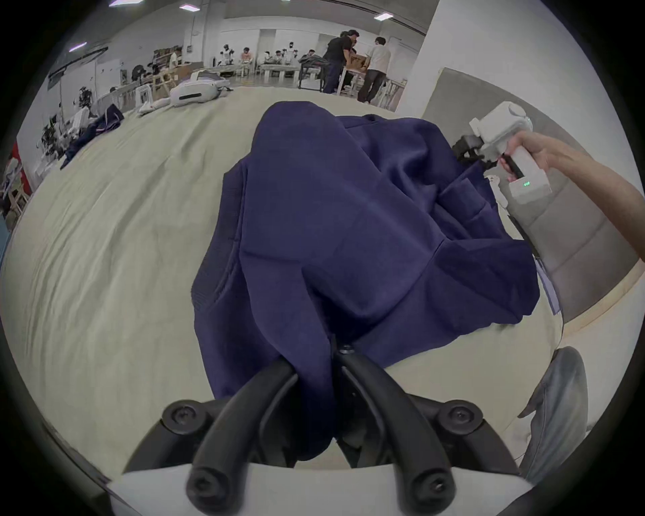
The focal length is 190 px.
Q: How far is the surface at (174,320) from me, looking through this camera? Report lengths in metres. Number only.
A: 0.103
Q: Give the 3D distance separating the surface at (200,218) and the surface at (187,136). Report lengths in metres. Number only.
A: 0.219
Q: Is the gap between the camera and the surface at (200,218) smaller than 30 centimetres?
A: yes
